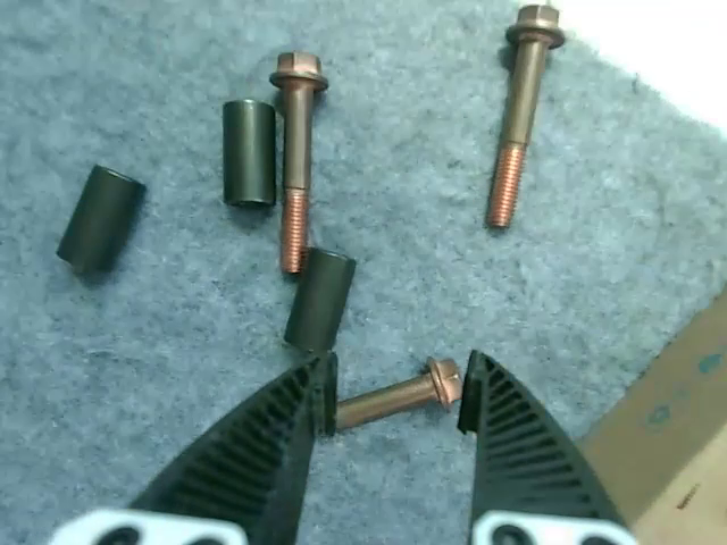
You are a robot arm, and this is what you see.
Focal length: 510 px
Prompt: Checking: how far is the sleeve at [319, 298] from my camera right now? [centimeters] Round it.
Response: 17 cm

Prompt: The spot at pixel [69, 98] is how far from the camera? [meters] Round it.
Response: 0.19 m

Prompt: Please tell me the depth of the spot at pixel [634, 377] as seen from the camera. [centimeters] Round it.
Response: 19 cm

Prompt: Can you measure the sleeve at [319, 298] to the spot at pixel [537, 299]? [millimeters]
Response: 79 mm

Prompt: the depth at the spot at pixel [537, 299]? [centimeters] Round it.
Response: 19 cm

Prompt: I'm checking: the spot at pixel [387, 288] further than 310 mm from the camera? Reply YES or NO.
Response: NO

